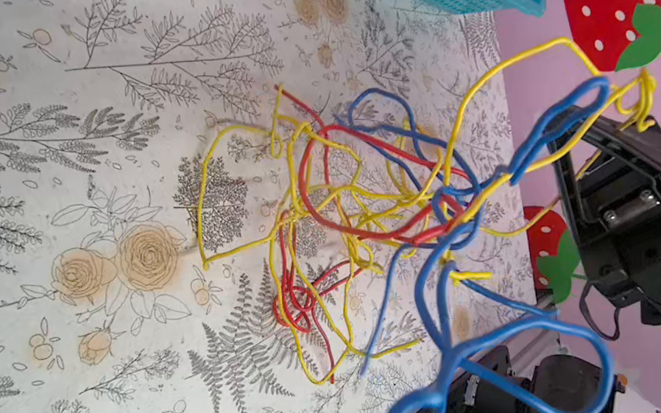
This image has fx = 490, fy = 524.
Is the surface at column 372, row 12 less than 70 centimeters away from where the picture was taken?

Yes.

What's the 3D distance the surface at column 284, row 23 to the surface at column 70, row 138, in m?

0.203 meters.

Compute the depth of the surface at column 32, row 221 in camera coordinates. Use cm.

26.7 centimeters.

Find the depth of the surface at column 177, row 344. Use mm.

314 millimeters.

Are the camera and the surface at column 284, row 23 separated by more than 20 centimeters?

Yes.

